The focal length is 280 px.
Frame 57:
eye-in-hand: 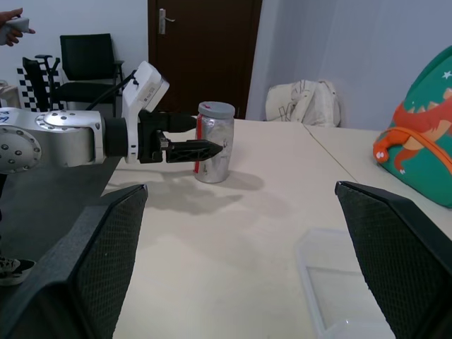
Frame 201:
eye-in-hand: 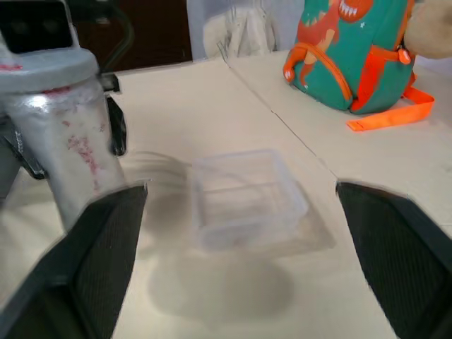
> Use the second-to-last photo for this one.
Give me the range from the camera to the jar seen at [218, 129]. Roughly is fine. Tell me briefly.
Looks like 0.38m.
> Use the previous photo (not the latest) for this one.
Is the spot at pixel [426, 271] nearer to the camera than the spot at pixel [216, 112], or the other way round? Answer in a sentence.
The spot at pixel [426, 271] is closer to the camera.
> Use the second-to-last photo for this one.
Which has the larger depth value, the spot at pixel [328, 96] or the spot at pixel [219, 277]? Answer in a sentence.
The spot at pixel [328, 96], it's more distant.
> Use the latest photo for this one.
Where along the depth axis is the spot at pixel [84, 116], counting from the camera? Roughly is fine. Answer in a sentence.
I'd say 0.15m.
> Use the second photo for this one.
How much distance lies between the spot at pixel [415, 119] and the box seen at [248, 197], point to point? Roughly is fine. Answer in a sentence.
My estimate is 0.36m.
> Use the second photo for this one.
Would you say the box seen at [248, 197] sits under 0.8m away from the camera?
Yep
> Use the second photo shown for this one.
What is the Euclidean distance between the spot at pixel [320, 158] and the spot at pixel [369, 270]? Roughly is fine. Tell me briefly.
Just about 0.34m.
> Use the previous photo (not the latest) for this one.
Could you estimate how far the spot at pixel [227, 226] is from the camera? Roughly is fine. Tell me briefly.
0.34m from the camera.
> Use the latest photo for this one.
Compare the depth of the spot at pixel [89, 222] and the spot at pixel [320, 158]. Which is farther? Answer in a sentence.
It's the spot at pixel [320, 158].
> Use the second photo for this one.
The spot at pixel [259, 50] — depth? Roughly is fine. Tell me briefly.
1.25m from the camera.
